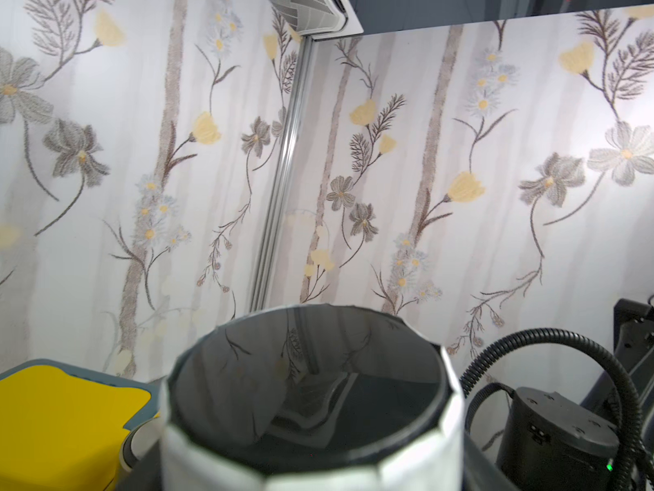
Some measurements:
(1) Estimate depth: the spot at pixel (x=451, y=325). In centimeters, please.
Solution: 71.3
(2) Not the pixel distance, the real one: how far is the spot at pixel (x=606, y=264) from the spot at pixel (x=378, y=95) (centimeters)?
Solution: 65.4
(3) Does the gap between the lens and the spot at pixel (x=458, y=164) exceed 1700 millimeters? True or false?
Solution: false
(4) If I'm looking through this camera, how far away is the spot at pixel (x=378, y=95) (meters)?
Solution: 0.792
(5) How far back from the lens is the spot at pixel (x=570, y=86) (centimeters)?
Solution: 62.0
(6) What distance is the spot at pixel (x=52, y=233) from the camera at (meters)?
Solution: 0.448
